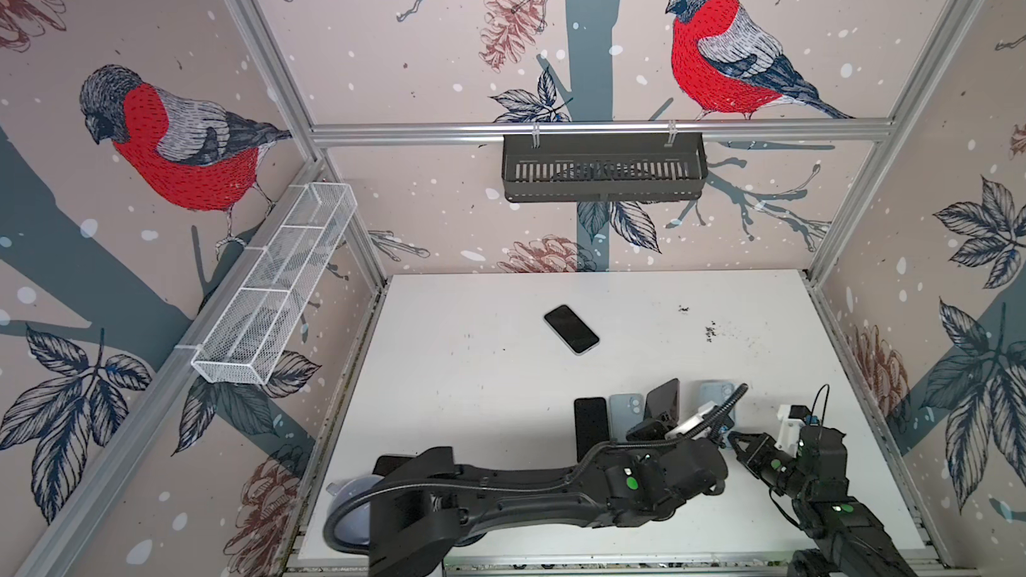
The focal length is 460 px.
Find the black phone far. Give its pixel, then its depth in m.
(577, 335), 1.147 m
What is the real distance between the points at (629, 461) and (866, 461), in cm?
63.1
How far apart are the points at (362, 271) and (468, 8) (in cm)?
70.3
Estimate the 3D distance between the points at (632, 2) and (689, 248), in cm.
60.3
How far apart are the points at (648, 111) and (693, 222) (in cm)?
32.5
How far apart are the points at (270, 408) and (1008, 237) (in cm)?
127.7
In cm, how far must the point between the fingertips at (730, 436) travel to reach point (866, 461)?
30.3
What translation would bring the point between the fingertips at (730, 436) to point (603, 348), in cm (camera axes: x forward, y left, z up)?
21.6, 22.9, 15.2
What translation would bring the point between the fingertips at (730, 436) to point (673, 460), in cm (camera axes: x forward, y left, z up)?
-31.0, 17.7, 5.1
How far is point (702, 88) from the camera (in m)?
0.934
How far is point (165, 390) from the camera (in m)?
0.602
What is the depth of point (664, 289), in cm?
123.8
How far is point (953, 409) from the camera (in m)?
0.814
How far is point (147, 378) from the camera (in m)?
0.615
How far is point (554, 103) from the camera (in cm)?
95.3
